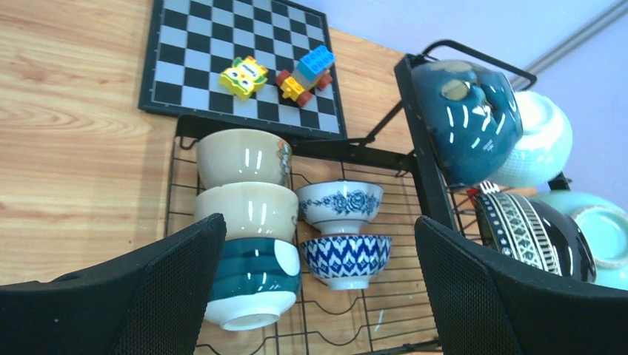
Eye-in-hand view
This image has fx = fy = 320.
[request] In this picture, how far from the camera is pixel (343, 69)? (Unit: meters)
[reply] 0.657 m
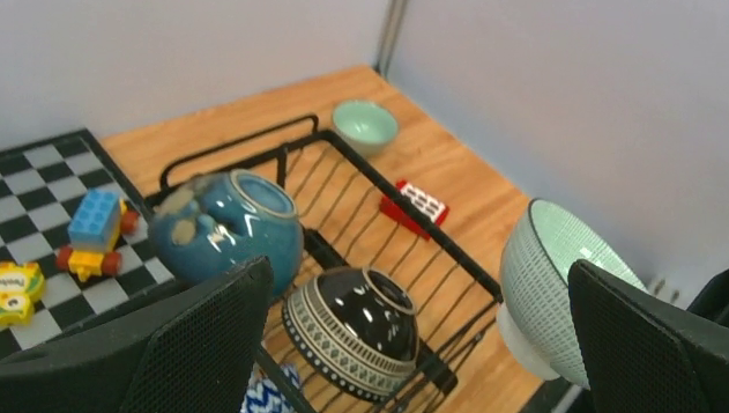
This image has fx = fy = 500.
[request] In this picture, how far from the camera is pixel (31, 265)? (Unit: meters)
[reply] 0.604 m
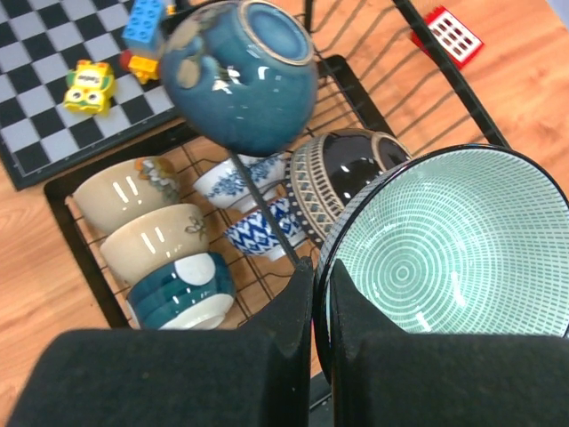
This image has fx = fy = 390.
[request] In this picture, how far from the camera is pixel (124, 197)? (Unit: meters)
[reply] 0.422 m
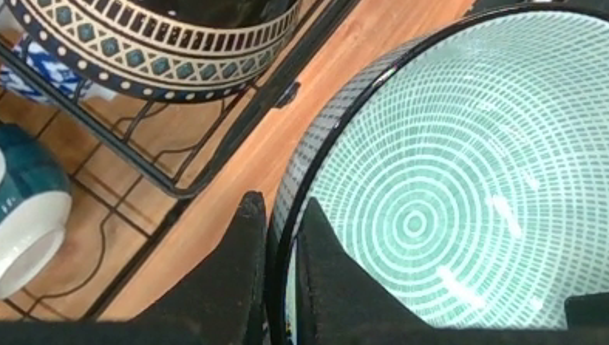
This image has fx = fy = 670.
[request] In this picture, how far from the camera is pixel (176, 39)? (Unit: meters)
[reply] 0.199 m
